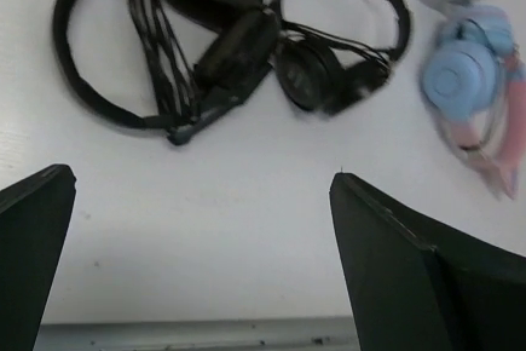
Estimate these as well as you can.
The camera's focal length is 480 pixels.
**Question:** how far away is the headphones at (313, 79) from the camera in this shot
**Answer:** ~42.7 centimetres.

**Question:** I'd like to know the width of the ear cup at (462, 73).
**Answer:** ~8.3 centimetres.

**Question:** Can you measure the headphones at (313, 79) to the ear cup at (462, 73)?
**Answer:** ~21.0 centimetres.

